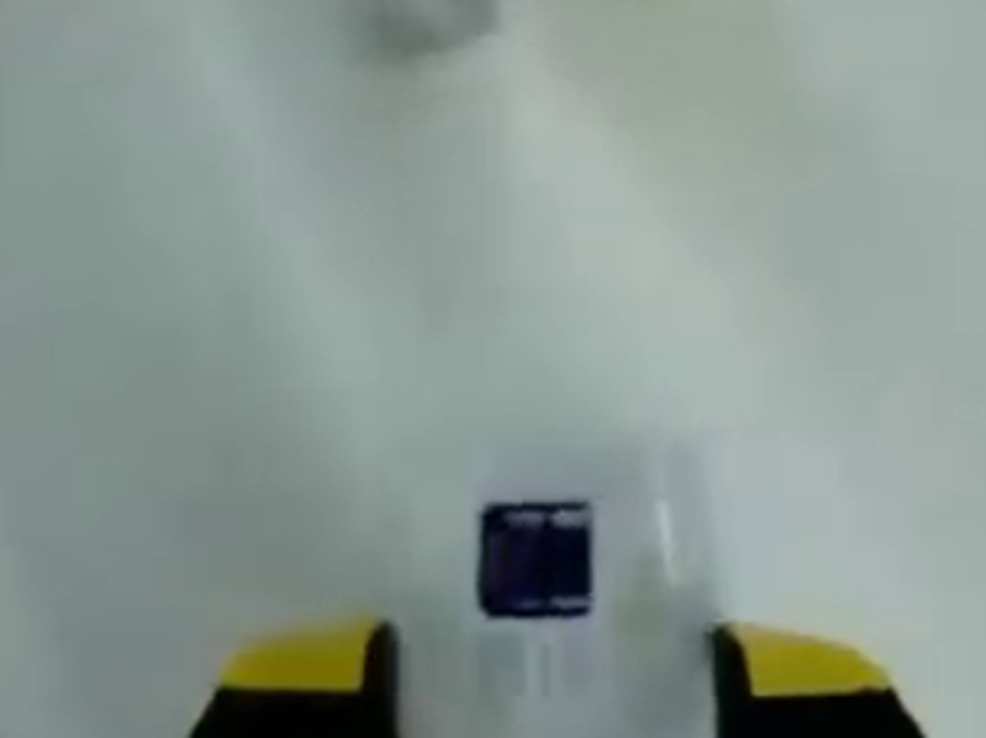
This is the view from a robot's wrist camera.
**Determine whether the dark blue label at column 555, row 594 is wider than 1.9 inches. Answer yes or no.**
No.

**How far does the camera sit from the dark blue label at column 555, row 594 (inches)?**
Approximately 5.4 inches.

